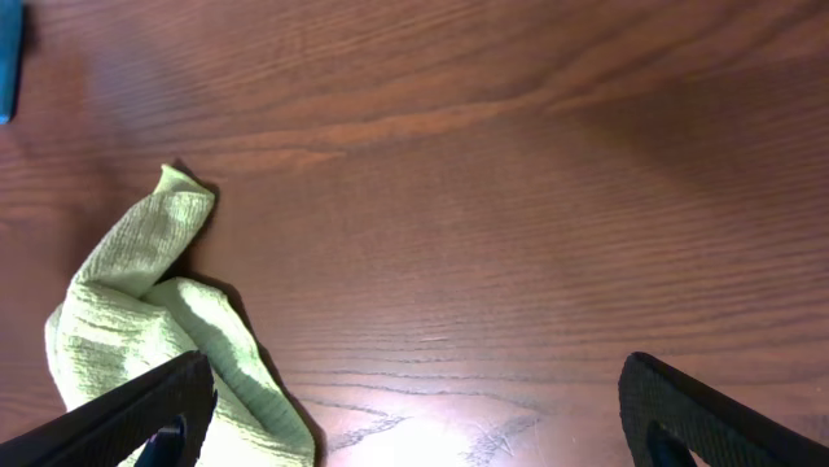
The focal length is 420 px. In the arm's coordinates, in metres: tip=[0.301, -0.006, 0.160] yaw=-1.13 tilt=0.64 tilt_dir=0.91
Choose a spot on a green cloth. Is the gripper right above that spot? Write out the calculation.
Green cloth: at (124, 323)
Going straight down, the gripper lands at: (501, 324)
Offset right in the image ≈ -0.253 m
Offset up in the image ≈ -0.004 m
Image right, in the arm's axes = (cos(yaw), sin(yaw)) = (cos(-1.13), sin(-1.13)) = (0.427, -0.904)
Image up, in the arm's axes = (-sin(yaw), cos(yaw)) = (0.904, 0.427)
Move = offset right × image right + offset up × image up = -0.253 × (0.427, -0.904) + (-0.004) × (0.904, 0.427) = (-0.112, 0.227) m
Goal = tip + move = (0.301, -0.006) + (-0.112, 0.227) = (0.189, 0.221) m
Length of the move = √((-0.112)² + 0.227²) = 0.253 m
Lined up (within 0.02 m)? 0.253 ≥ 0.02, so no
